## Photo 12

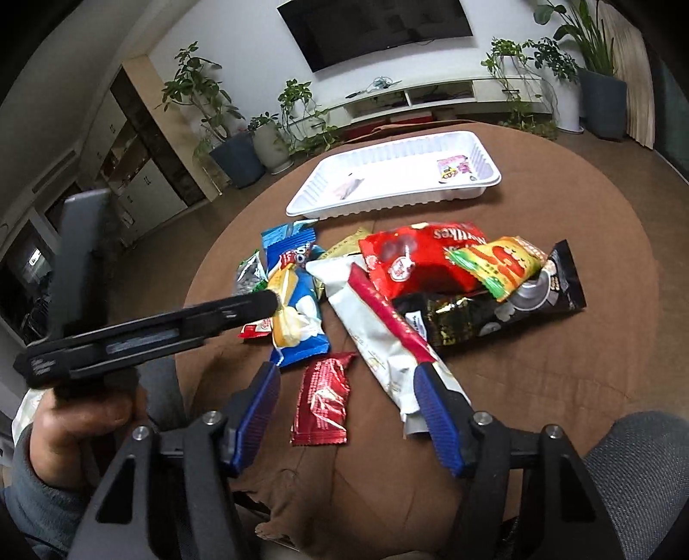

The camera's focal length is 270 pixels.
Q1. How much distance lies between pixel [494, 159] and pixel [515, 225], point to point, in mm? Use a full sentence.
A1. The segment joining pixel [494, 159] and pixel [515, 225] has a length of 169 mm.

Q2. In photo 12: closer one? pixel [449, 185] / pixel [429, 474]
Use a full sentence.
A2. Of pixel [449, 185] and pixel [429, 474], the shallower in depth is pixel [429, 474].

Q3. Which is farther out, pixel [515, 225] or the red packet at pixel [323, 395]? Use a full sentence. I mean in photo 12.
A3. Out of pixel [515, 225] and the red packet at pixel [323, 395], the one further from the camera is pixel [515, 225].

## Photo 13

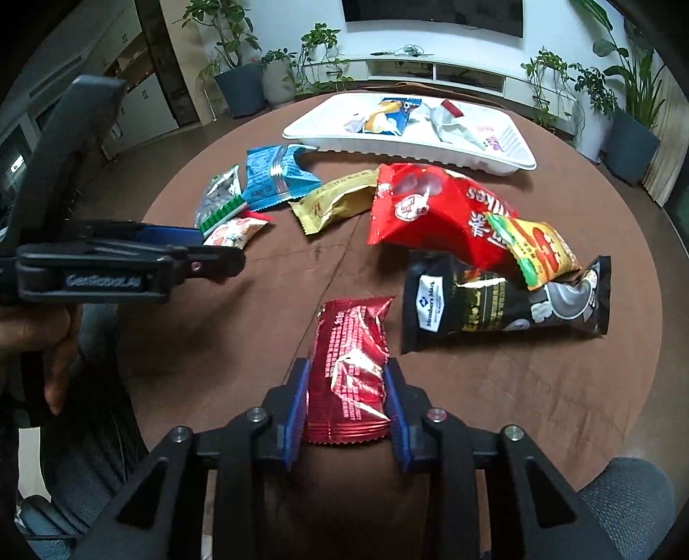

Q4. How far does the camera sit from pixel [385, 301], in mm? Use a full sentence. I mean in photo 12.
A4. Judging by eye, pixel [385, 301] is 164 mm from the camera.

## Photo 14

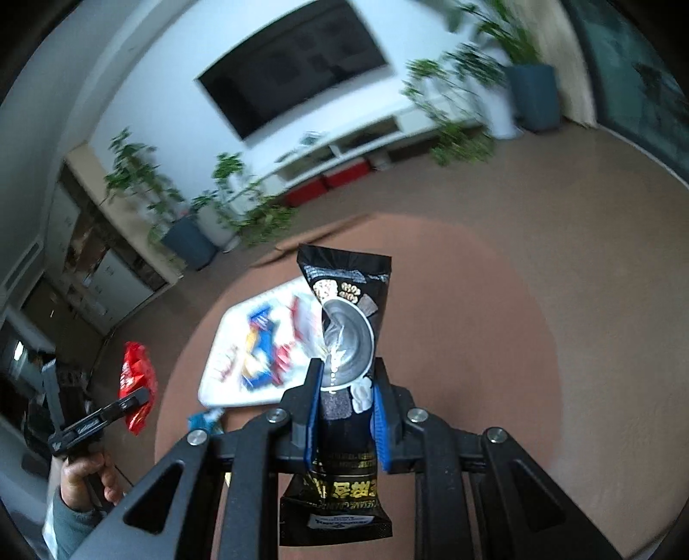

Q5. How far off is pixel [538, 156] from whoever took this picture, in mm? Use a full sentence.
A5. The range from the camera to pixel [538, 156] is 1182 mm.

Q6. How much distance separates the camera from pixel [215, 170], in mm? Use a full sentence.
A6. Along the camera's viewing axis, pixel [215, 170] is 1974 mm out.

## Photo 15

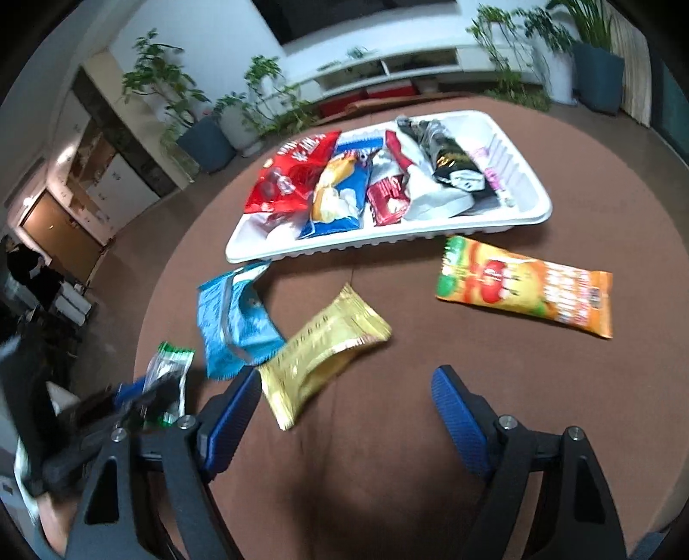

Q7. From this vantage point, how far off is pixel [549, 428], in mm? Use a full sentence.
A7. In camera coordinates, pixel [549, 428] has a depth of 97 mm.

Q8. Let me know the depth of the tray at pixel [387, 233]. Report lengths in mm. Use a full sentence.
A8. The distance between the camera and the tray at pixel [387, 233] comes out to 173 mm.

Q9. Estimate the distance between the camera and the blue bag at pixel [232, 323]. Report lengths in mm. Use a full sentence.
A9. Along the camera's viewing axis, the blue bag at pixel [232, 323] is 183 mm out.

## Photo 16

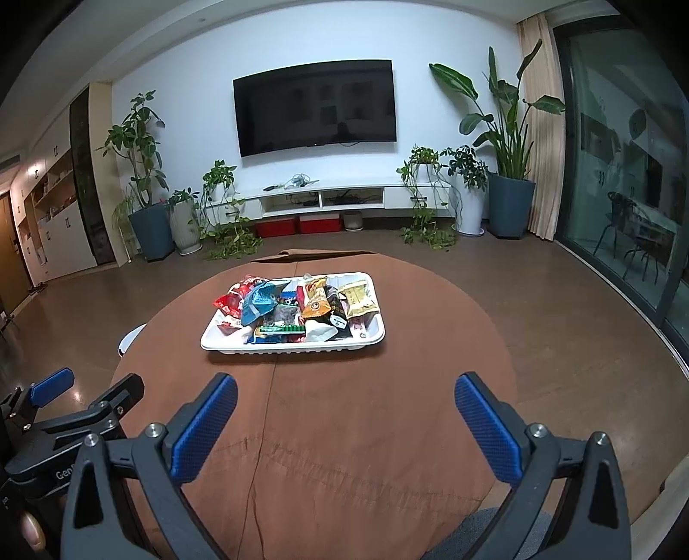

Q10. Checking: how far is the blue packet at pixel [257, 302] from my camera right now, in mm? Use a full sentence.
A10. From where the picture was taken, the blue packet at pixel [257, 302] is about 403 mm away.

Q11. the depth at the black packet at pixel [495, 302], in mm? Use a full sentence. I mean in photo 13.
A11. The distance from the camera to the black packet at pixel [495, 302] is 110 mm.

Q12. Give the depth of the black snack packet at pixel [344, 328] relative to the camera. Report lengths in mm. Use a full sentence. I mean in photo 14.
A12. The camera is separated from the black snack packet at pixel [344, 328] by 101 mm.

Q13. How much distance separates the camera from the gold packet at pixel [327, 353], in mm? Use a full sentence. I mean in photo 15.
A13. The camera sees the gold packet at pixel [327, 353] at a depth of 152 mm.

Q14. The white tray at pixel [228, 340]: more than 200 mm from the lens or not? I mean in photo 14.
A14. yes

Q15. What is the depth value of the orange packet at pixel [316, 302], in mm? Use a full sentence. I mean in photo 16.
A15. The camera is separated from the orange packet at pixel [316, 302] by 404 mm.

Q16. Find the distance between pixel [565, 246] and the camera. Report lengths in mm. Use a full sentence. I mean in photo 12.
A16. Pixel [565, 246] has a depth from the camera of 135 mm.

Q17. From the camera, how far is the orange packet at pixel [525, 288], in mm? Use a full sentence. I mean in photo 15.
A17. The orange packet at pixel [525, 288] lies at roughly 128 mm from the camera.

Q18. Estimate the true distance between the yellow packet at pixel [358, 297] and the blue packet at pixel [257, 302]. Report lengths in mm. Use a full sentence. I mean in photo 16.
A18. From the yellow packet at pixel [358, 297] to the blue packet at pixel [257, 302] it is 161 mm.

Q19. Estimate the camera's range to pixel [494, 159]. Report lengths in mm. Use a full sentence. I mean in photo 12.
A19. The camera depth at pixel [494, 159] is 310 mm.

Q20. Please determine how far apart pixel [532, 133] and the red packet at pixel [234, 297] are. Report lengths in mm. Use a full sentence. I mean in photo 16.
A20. Pixel [532, 133] and the red packet at pixel [234, 297] sit about 2867 mm from each other.

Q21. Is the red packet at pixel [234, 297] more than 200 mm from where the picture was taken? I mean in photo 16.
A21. yes

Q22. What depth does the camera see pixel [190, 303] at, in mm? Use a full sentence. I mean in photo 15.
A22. The camera is separated from pixel [190, 303] by 272 mm.

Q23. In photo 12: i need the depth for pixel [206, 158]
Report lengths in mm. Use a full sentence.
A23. From the lens, pixel [206, 158] is about 2309 mm away.

